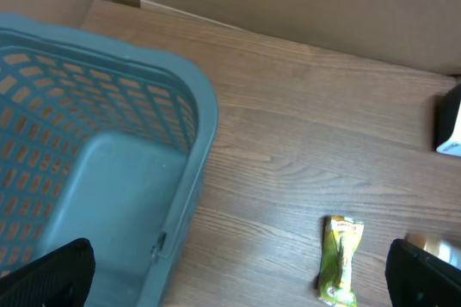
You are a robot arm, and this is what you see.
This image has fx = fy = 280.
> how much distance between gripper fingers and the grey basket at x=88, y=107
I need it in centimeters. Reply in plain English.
It's 41.0cm.
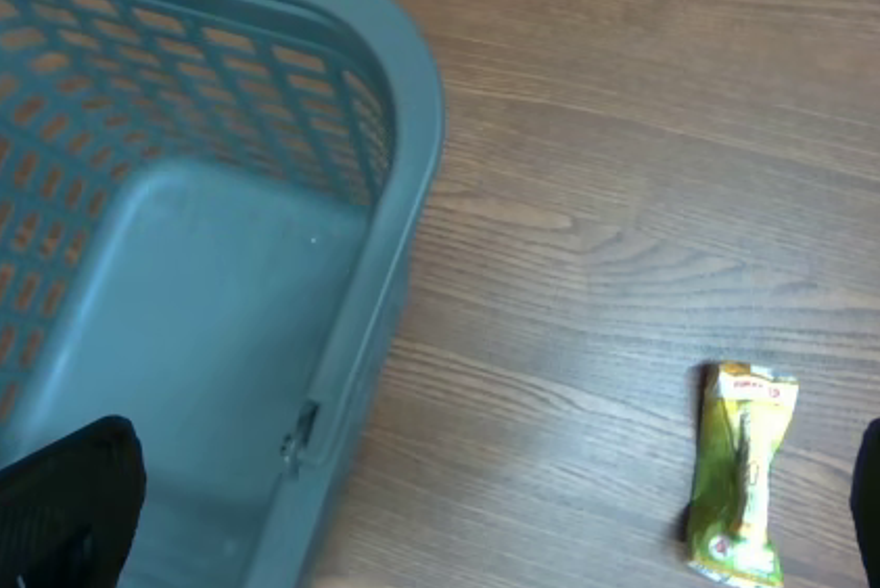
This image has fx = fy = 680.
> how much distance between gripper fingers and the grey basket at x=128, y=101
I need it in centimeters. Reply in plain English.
It's 41.0cm.
